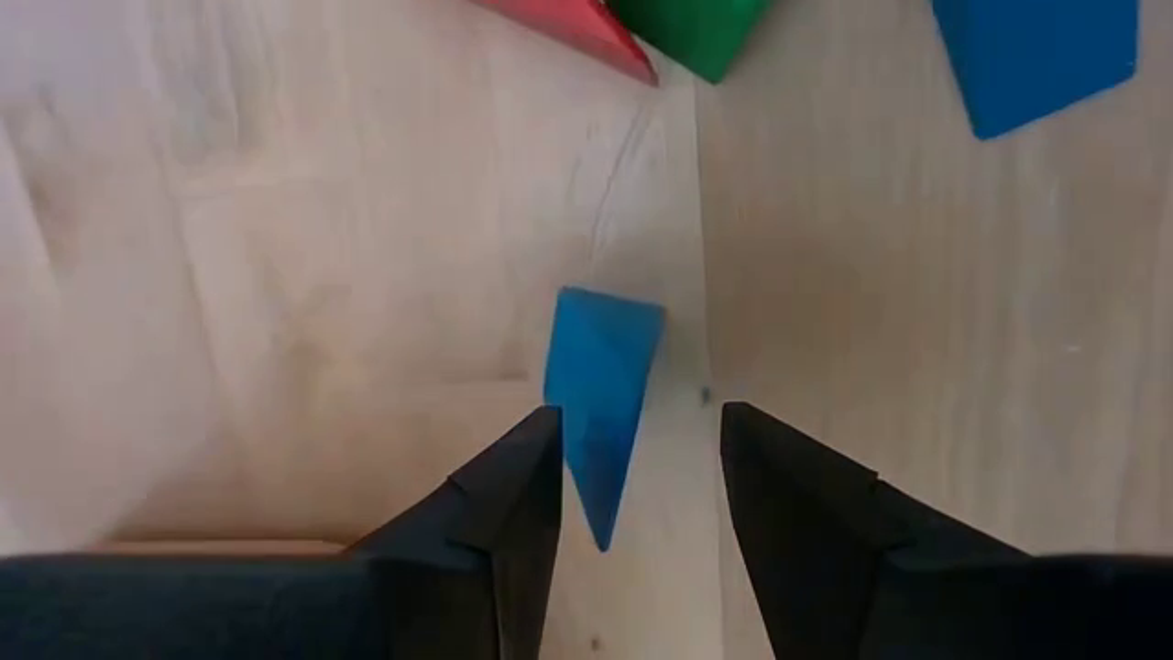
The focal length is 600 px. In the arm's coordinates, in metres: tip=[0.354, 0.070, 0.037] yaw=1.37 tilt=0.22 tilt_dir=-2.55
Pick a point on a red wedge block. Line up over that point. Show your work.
Red wedge block: pixel (600, 37)
Spot straight below the gripper: (658, 379)
Gap right in the image ≈ -0.011 m
Gap up in the image ≈ 0.073 m
Image right, in the arm's axes = (cos(yaw), sin(yaw)) = (cos(1.37), sin(1.37)) = (0.199, 0.980)
Image up, in the arm's axes = (-sin(yaw), cos(yaw)) = (-0.980, 0.199)
Move = gap right * image right + gap up * image up = -0.011 * (0.199, 0.980) + 0.073 * (-0.980, 0.199) = (-0.074, 0.004) m
Target = tip + move = (0.354, 0.070) + (-0.074, 0.004) = (0.280, 0.074) m
Length of the move = sqrt((-0.074)^2 + 0.004^2) = 0.074 m
Lined up already (within 0.02 m)? 0.074 >= 0.02, so no
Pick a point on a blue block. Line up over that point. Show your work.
Blue block: pixel (1040, 52)
Spot straight below the gripper: (658, 379)
Gap right in the image ≈ 0.074 m
Gap up in the image ≈ 0.072 m
Image right, in the arm's axes = (cos(yaw), sin(yaw)) = (cos(1.37), sin(1.37)) = (0.199, 0.980)
Image up, in the arm's axes = (-sin(yaw), cos(yaw)) = (-0.980, 0.199)
Move = gap right * image right + gap up * image up = 0.074 * (0.199, 0.980) + 0.072 * (-0.980, 0.199) = (-0.056, 0.087) m
Target = tip + move = (0.354, 0.070) + (-0.056, 0.087) = (0.298, 0.157) m
Length of the move = sqrt((-0.056)^2 + 0.087^2) = 0.103 m
Lined up already (within 0.02 m)? 0.103 >= 0.02, so no
